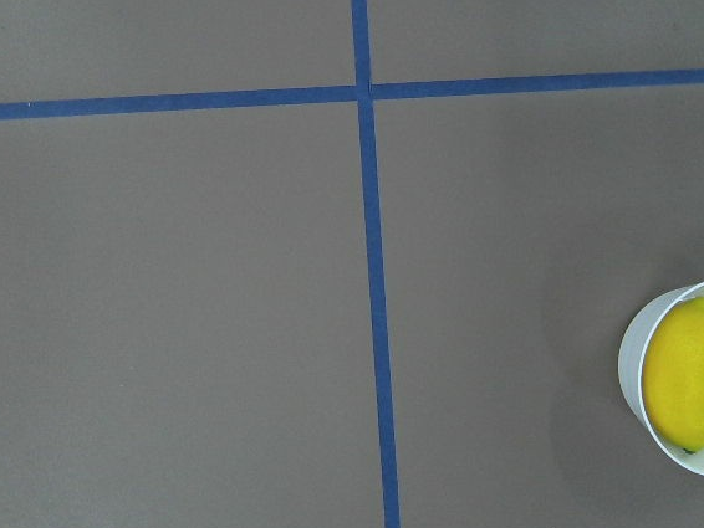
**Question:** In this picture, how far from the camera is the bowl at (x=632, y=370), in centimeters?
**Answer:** Looks like 35.5 cm.

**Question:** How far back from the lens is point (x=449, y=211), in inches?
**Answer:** The depth is 14.6 in.

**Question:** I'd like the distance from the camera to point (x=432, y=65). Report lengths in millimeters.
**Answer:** Around 366 mm.

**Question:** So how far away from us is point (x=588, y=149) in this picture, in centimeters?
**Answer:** Close to 37.5 cm.

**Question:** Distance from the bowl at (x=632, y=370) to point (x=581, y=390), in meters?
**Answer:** The distance is about 0.038 m.

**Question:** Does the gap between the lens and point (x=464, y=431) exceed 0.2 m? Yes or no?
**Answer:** yes

